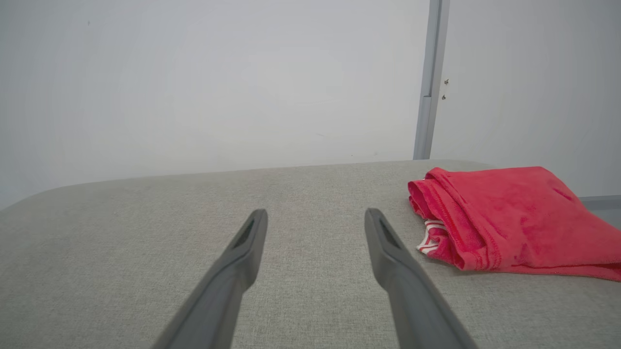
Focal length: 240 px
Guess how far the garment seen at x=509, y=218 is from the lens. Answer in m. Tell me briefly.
Around 0.24 m.
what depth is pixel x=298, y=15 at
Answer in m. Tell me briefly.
Close to 0.52 m.
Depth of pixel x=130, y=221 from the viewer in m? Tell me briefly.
The camera is 0.35 m from pixel x=130, y=221.
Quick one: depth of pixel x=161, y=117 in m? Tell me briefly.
0.63 m or so.
